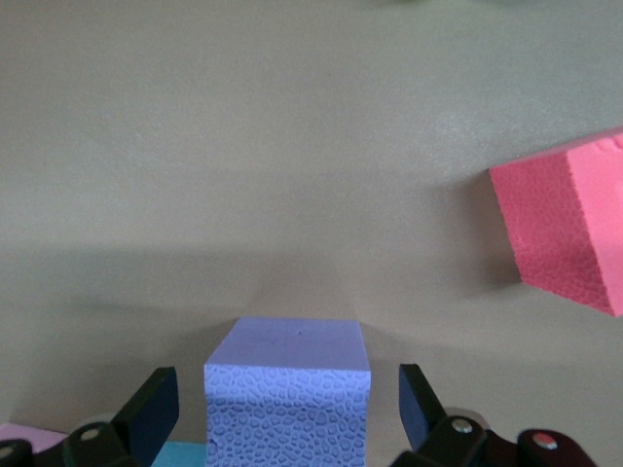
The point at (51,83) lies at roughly 7 in from the camera.
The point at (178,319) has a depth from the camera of 8 in.
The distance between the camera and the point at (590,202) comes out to 5 in.
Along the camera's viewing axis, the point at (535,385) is 7 in out.
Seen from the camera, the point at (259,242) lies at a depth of 7 in.
